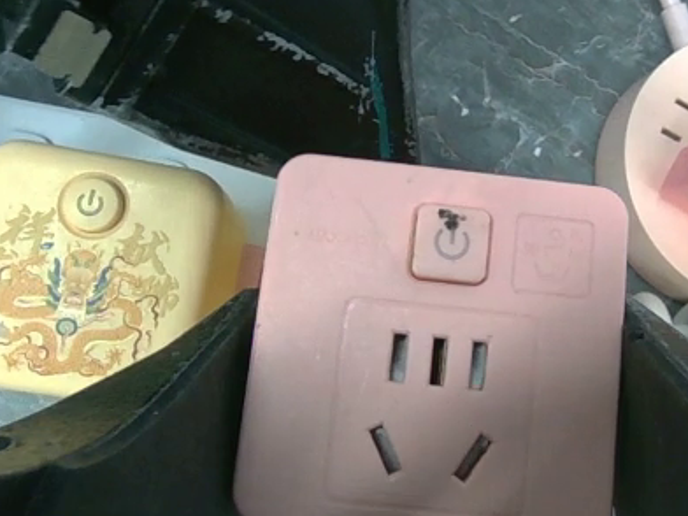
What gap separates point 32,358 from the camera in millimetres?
177

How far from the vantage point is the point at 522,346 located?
117 mm

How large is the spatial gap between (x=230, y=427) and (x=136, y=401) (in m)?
0.027

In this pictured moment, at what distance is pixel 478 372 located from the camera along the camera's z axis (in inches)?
4.65

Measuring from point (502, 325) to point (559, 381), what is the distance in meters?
0.012

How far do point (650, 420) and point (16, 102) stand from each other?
0.241 metres

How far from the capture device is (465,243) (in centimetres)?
11.9

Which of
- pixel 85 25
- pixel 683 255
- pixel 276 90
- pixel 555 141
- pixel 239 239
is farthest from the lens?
pixel 555 141

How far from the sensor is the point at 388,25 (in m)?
0.147

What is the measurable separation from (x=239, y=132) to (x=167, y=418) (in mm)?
66

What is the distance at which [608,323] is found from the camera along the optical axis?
117 mm

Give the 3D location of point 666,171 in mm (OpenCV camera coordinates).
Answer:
(111, -30, 250)

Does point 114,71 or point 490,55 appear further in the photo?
point 490,55

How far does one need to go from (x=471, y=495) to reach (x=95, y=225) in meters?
0.108

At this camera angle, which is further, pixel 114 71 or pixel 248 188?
pixel 248 188

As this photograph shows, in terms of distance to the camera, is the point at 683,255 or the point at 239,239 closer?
the point at 239,239

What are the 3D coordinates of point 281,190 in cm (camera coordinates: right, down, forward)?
(-1.0, -1.1, 12.3)

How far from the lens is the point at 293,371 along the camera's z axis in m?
0.120

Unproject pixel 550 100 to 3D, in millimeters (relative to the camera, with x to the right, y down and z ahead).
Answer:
(79, -60, 282)

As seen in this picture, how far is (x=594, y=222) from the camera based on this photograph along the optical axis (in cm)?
12.0

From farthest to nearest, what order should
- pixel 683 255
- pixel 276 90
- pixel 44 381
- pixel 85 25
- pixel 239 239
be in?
pixel 683 255
pixel 239 239
pixel 44 381
pixel 276 90
pixel 85 25

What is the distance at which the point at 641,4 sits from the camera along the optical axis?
28.8cm

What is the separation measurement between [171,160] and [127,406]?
0.606ft
